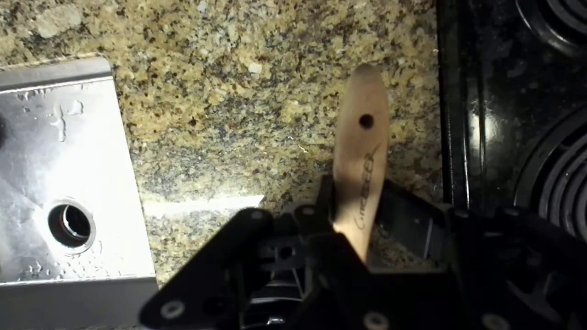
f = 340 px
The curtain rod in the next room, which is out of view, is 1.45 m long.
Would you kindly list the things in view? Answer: Wooden handle, black gripper, speckled countertop, metal sink edge, stove burners.
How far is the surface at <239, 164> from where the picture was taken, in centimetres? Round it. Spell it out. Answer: forty-three centimetres
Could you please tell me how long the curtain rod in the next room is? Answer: The curtain rod is 1.45 m long.
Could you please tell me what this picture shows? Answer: A black robotic gripper is positioned around a wooden handle with dark writing on it, above a speckled stone countertop between a metal sink and a black stove.
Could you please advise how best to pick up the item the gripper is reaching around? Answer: Grip its sides gently but firmly.
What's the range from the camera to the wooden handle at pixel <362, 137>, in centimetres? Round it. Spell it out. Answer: fourteen centimetres
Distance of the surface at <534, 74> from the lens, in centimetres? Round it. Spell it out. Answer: thirty-four centimetres
